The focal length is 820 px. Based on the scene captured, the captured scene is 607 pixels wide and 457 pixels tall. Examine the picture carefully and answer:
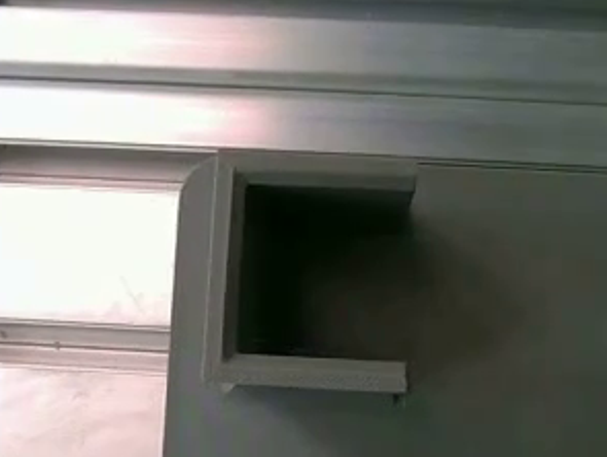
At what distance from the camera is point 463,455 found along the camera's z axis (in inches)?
6.40

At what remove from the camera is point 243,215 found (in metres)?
0.137

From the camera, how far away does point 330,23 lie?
0.188 meters

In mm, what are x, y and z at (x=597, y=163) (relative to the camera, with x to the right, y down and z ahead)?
(64, -14, 178)

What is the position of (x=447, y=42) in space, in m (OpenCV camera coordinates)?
(0.032, -0.041, 0.186)

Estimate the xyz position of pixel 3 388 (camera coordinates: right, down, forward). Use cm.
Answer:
(-6.6, 3.5, 17.8)

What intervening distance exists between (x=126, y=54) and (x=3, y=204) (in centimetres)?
4.3

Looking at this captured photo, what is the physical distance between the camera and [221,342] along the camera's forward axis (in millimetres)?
130

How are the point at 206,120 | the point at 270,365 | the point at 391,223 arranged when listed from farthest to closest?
the point at 206,120 → the point at 391,223 → the point at 270,365

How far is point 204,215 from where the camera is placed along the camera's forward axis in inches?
6.91

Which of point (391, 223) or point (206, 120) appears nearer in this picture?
point (391, 223)

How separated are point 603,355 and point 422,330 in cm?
3.8

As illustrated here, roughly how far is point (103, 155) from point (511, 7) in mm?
97

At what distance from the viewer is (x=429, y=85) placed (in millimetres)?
185

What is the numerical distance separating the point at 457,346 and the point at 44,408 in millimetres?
90

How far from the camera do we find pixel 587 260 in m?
0.169

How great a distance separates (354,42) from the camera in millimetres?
187

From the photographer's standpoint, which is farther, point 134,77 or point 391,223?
point 134,77

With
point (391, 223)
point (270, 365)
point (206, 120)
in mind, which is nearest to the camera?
point (270, 365)

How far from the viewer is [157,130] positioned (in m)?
0.186

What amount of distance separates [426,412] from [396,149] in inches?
2.27

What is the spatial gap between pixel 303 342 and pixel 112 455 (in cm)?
4.9

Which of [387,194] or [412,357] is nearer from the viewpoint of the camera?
[387,194]
